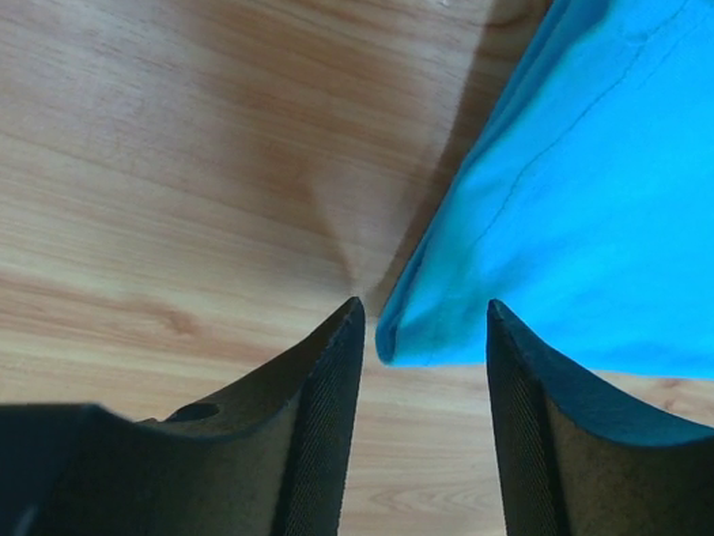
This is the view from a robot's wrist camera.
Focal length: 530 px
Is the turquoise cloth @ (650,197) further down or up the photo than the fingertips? Up
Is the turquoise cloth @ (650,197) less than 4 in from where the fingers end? Yes
